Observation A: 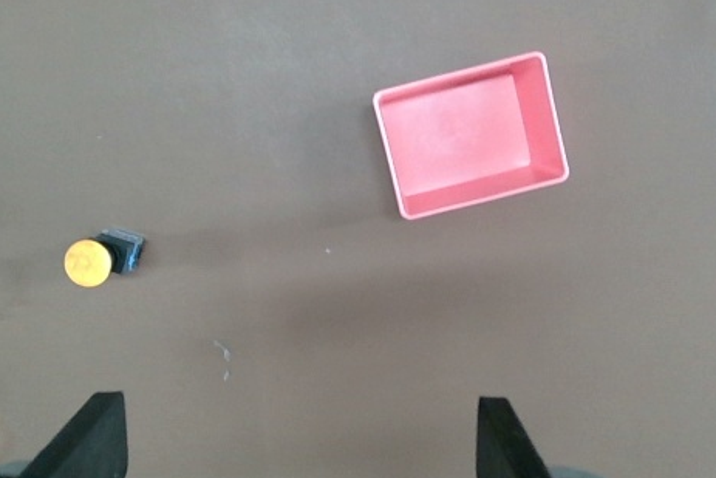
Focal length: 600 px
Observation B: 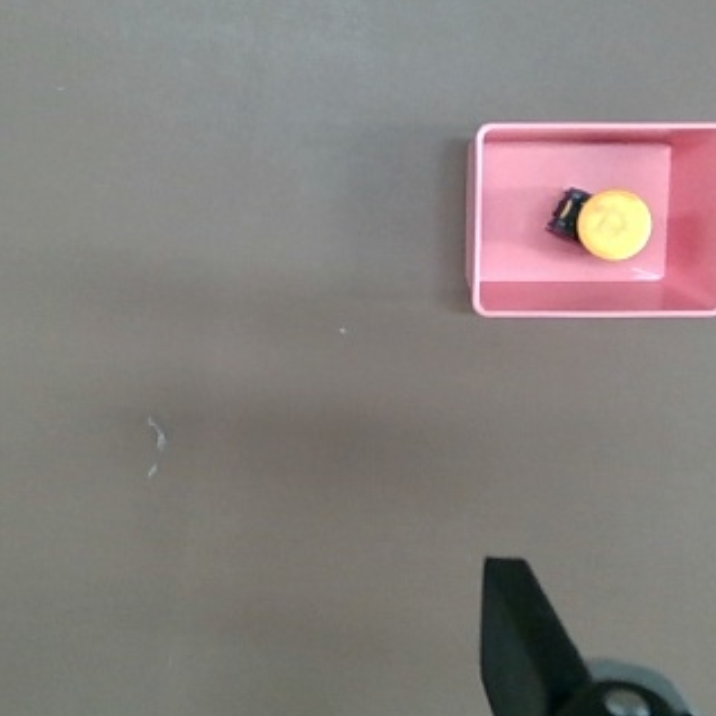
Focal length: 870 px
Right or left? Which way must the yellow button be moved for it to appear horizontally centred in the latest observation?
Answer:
left
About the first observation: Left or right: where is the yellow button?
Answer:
left
